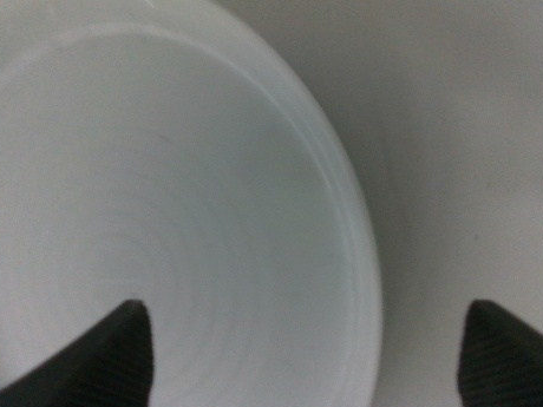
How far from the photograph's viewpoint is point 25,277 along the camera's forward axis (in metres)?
0.20

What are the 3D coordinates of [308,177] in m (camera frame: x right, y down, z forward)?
(0.012, -0.008, 0.173)

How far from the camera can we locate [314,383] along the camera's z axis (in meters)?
0.18

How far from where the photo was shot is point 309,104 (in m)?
0.17

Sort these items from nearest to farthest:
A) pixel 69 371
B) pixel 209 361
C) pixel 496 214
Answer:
pixel 69 371, pixel 496 214, pixel 209 361

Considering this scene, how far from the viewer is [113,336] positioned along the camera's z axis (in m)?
0.10

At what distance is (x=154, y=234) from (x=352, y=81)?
84mm

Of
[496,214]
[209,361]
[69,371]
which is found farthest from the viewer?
[209,361]

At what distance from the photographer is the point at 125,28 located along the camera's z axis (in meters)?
0.18

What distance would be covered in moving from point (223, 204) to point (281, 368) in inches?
2.32

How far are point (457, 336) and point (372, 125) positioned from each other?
7.2 centimetres

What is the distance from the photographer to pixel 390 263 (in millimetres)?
170

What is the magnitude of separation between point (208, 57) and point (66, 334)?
0.372 ft

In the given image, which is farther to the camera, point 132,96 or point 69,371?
point 132,96

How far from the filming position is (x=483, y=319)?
0.347 feet

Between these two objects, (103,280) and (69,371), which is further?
(103,280)

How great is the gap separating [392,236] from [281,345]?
0.05 meters

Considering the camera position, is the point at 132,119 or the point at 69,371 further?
the point at 132,119

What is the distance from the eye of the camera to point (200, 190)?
180 millimetres

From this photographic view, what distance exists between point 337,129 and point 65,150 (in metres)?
0.10

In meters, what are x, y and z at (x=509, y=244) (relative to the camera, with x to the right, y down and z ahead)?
(0.072, 0.013, 0.162)

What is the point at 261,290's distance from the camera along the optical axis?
0.592 ft

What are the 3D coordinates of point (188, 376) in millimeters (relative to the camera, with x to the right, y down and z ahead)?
(-29, 61, 188)
